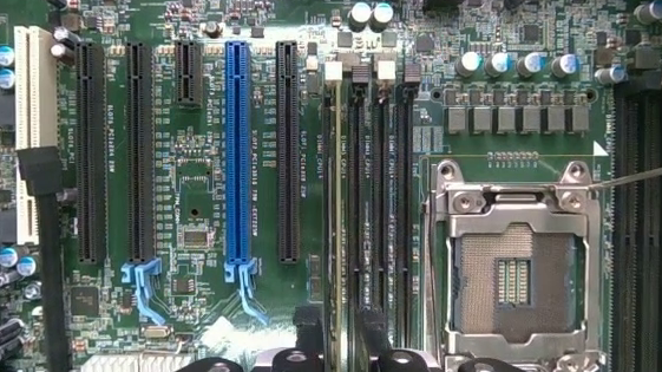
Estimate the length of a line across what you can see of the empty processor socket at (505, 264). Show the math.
Physical size ~ 6.7 cm
Endpoints: (448, 265), (600, 263)
Size in the image = sqrt((600 - 448)**2 + (265 - 263)**2) = 152 px
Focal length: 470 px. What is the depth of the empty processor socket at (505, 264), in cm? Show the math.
Depth = focal length * physical size / size in the image = 470 * 6.7 / 152 = 20.7 cm
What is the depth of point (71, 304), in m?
0.197
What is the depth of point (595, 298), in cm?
19.9
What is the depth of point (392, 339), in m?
0.197
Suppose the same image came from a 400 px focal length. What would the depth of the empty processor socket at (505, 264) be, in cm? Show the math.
Depth = focal length * physical size / size in the image = 400 * 6.7 / 152 = 17.6 cm
